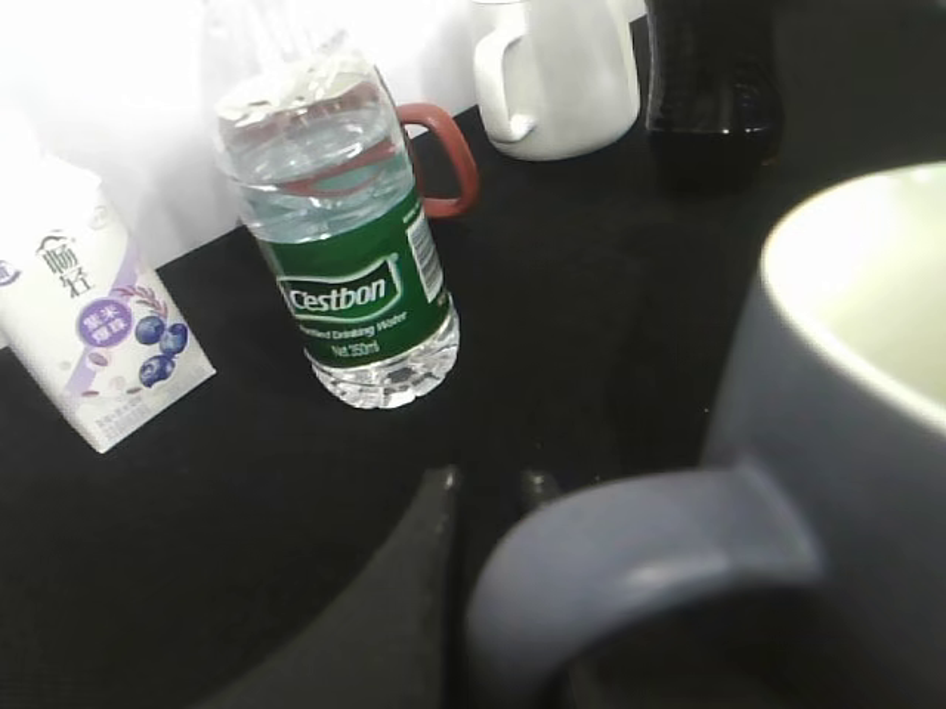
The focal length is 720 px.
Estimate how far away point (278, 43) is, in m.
0.206
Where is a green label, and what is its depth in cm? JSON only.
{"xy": [362, 288], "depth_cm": 23.8}
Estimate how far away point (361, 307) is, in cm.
24.1
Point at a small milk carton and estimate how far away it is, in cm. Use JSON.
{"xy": [90, 318], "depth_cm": 27.0}
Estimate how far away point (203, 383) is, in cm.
30.9
